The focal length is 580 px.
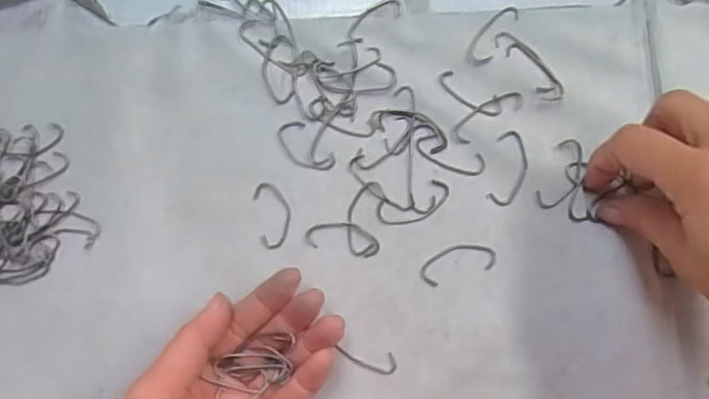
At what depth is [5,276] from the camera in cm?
31.3

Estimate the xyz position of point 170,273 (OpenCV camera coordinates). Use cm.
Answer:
(-9.7, 3.9, 30.8)

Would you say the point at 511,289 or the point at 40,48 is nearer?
the point at 511,289

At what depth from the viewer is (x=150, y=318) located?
0.307m

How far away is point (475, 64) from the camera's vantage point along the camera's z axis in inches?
12.19

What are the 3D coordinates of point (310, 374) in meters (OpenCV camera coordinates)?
(-0.020, 0.081, 0.269)

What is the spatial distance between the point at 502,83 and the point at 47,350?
0.277m

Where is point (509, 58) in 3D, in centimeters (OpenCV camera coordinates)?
(8.2, -7.5, 30.9)

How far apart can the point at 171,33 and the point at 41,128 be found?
88 mm

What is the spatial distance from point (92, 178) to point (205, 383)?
0.426ft

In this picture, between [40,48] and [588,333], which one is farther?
[40,48]

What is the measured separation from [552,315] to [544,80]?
121mm

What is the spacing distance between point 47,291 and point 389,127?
20.2 cm

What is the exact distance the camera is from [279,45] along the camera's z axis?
319 millimetres

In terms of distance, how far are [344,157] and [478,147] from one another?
0.070 metres

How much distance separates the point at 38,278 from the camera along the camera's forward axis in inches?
12.29

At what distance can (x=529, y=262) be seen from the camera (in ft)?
0.979

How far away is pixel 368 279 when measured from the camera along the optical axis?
11.83 inches

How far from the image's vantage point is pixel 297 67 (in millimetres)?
316

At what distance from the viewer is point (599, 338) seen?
292mm
